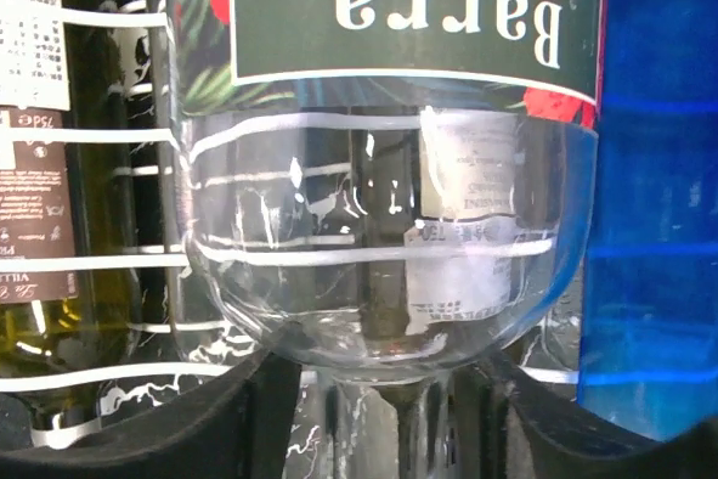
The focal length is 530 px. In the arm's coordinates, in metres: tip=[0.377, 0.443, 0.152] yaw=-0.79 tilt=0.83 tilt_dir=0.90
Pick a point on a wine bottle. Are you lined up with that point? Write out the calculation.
Wine bottle: at (34, 203)
Going straight down, the gripper lands at: (377, 344)
Gap right in the image ≈ -0.149 m
Gap up in the image ≈ 0.048 m
Image right, in the arm's axes = (cos(yaw), sin(yaw)) = (cos(-0.79), sin(-0.79)) = (0.704, -0.710)
Image up, in the arm's axes = (-sin(yaw), cos(yaw)) = (0.710, 0.704)
Move = gap right · image right + gap up · image up = -0.149 · (0.704, -0.710) + 0.048 · (0.710, 0.704) = (-0.071, 0.140) m
New position = tip + move = (0.377, 0.443) + (-0.071, 0.140) = (0.306, 0.583) m
Length of the move = √((-0.071)² + 0.140²) = 0.157 m
Lined up (within 0.02 m)? 0.157 ≥ 0.02, so no
